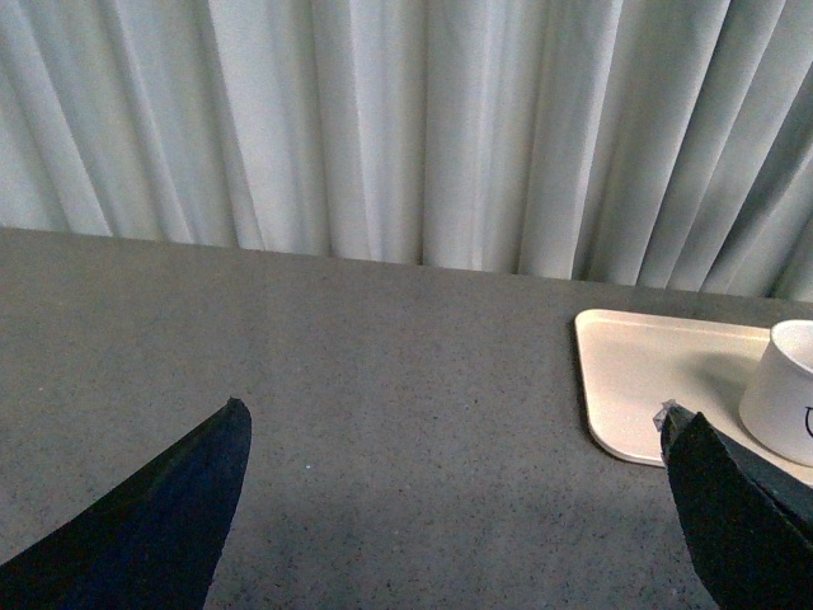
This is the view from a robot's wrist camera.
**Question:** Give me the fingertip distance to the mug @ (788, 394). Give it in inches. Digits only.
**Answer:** 15.6

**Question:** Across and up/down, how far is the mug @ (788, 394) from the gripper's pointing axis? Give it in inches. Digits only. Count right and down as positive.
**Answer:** [11.0, 6.8]

